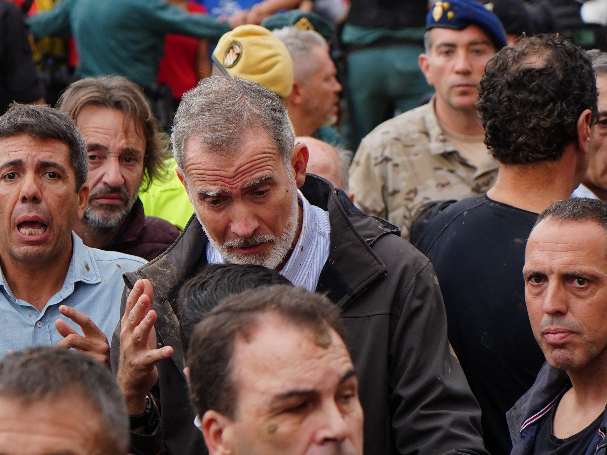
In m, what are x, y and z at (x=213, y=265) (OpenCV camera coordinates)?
(-0.24, 0.10, 2.94)

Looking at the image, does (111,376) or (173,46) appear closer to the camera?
(111,376)

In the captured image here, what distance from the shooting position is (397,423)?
295 centimetres

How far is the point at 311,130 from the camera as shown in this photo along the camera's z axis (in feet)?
17.0

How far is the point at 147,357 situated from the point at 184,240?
1.66ft

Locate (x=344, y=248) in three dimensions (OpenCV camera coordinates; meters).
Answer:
(0.11, 0.06, 3.09)

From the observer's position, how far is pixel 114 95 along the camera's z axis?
14.5 feet

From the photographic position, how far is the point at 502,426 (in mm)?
3506

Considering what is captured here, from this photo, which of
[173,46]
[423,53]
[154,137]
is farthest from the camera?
[173,46]

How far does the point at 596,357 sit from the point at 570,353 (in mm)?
76

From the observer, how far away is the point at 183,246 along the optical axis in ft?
10.5

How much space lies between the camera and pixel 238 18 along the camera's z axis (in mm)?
8841

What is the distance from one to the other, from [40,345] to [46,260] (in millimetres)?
1052

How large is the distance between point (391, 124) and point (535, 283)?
7.23 feet

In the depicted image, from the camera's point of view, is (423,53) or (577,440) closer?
(577,440)

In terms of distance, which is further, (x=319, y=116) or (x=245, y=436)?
(x=319, y=116)

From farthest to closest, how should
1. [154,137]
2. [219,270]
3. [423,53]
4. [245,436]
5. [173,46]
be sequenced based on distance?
[173,46]
[423,53]
[154,137]
[219,270]
[245,436]

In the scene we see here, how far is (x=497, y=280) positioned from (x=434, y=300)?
0.47 meters

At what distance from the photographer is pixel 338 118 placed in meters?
8.38

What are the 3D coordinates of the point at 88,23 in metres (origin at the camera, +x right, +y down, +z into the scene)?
(-1.66, -1.58, 8.54)

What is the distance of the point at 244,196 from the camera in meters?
3.08

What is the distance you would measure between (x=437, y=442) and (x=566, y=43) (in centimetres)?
156

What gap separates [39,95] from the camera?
25.6 feet
